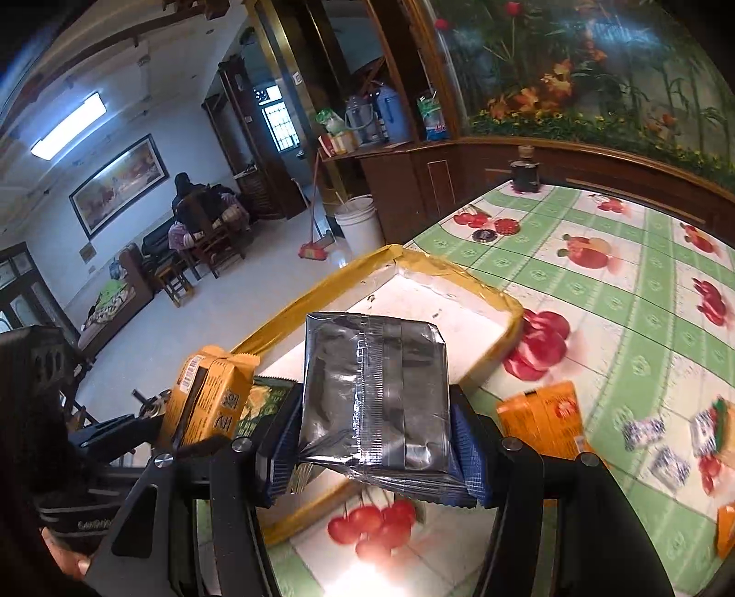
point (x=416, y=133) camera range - 129 centimetres
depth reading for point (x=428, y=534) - 14 centimetres
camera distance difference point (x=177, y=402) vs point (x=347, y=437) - 7 centimetres
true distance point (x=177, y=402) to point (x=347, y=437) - 15 centimetres
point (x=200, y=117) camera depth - 321 centimetres
